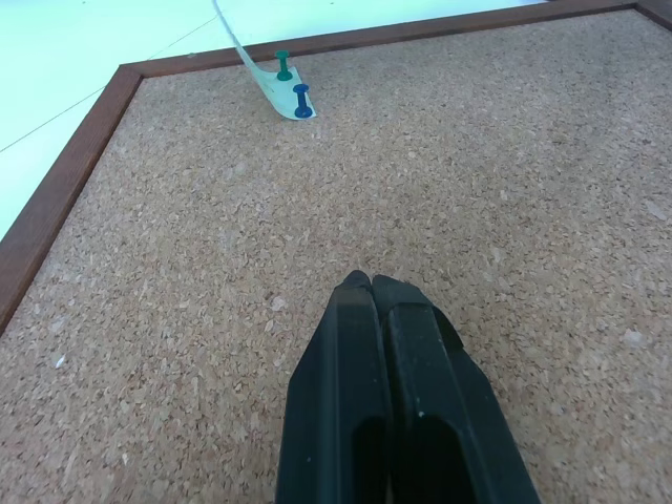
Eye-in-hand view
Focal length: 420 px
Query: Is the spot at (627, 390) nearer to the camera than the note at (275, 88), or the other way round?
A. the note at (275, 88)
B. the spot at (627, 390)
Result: B
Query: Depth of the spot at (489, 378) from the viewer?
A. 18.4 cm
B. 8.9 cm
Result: B
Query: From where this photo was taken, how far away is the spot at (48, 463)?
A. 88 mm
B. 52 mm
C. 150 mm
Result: A
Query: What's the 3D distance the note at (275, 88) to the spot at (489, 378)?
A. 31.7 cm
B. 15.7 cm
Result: B
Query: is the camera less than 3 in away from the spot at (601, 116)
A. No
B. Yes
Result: A
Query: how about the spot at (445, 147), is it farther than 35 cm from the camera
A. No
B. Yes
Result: A
